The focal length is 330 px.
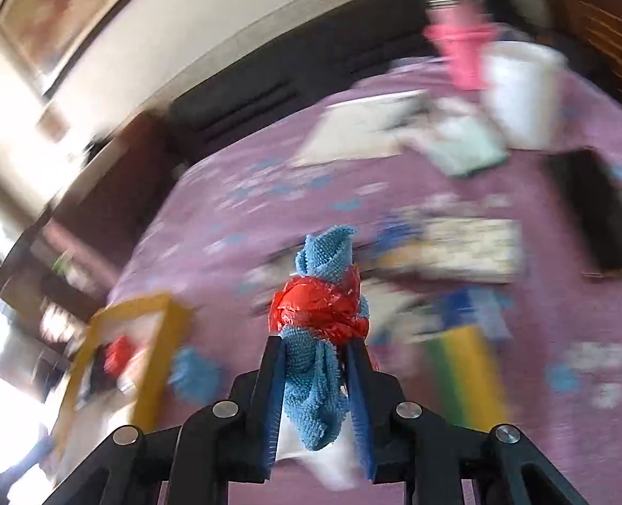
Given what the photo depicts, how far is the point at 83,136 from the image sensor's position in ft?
6.34

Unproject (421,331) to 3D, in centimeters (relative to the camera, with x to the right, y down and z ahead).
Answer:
(7.9, 5.6, 22.3)

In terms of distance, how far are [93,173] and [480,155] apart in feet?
5.35

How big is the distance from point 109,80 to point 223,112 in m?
0.94

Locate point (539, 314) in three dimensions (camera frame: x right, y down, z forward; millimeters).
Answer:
(171, 46, 201)

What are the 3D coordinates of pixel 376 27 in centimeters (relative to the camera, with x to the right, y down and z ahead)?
(27.9, -97.1, 115.6)

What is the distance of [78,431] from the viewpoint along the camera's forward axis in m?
0.36

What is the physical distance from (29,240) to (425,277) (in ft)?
3.57

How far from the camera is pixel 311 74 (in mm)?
1334

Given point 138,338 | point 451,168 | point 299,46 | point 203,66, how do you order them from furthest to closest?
point 203,66
point 299,46
point 138,338
point 451,168

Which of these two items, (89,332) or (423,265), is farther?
(89,332)

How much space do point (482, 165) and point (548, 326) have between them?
18.5 centimetres

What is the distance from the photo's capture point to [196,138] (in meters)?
1.63

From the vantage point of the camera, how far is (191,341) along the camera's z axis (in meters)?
0.38

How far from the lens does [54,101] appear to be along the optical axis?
1.68m

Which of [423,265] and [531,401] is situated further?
[423,265]

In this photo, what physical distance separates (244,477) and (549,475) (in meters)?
0.07

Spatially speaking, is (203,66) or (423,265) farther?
(203,66)

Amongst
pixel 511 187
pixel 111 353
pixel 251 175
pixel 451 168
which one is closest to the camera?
pixel 511 187

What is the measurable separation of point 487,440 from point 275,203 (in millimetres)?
448

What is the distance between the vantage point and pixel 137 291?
0.52m

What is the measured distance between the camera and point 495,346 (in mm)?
207

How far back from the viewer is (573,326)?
18.0 centimetres
